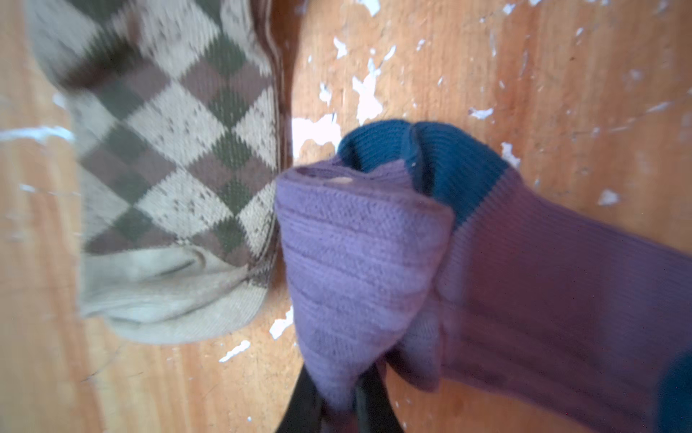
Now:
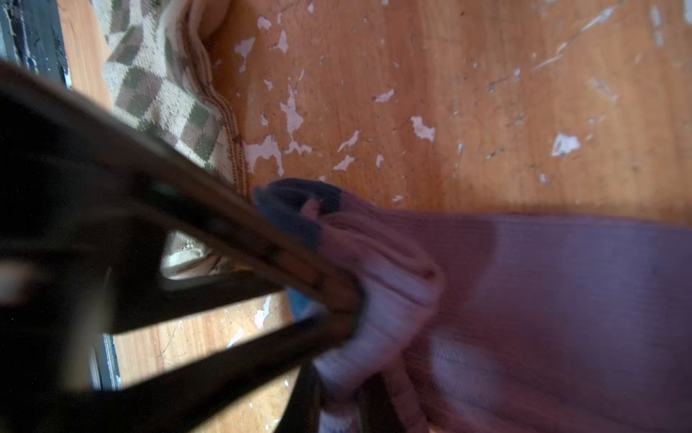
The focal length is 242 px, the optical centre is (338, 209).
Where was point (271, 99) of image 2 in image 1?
[340, 69]
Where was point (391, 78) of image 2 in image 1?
[493, 97]
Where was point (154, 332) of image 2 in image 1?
[74, 350]
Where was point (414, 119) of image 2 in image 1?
[504, 145]
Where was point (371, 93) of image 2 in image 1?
[469, 105]
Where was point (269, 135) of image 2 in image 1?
[329, 114]
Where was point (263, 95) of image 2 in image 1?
[329, 59]
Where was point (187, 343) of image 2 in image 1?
[146, 360]
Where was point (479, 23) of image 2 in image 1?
[582, 74]
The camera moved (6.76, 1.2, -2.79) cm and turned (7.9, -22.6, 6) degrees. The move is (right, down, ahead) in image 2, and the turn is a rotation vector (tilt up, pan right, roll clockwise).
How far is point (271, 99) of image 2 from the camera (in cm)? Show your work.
Same point in image 1: (340, 69)
Lens distortion: small, but non-square pixels can throw off triangulation
Depth ≈ 12.2 cm
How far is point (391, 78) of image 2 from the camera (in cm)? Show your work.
Same point in image 1: (493, 97)
Lens distortion: small, but non-square pixels can throw off triangulation
Depth ≈ 9.8 cm
